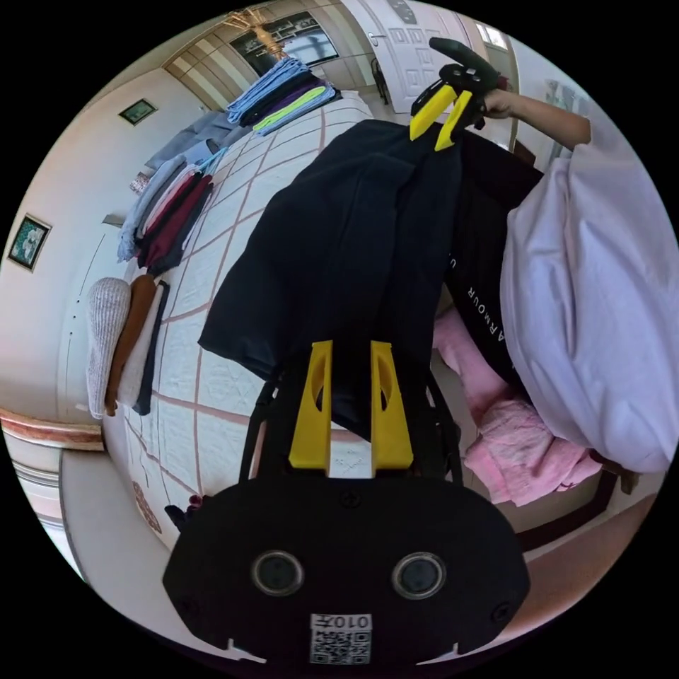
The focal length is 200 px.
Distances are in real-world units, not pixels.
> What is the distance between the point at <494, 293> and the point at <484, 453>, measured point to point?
30.7 centimetres
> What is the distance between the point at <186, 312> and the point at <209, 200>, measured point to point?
53.5 centimetres
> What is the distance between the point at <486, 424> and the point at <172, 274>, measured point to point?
99.2 centimetres
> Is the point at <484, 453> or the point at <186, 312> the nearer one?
the point at <484, 453>
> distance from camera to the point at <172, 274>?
50.8 centimetres
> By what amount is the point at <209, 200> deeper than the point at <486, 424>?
22.4 centimetres
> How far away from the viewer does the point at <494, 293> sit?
23.5 centimetres
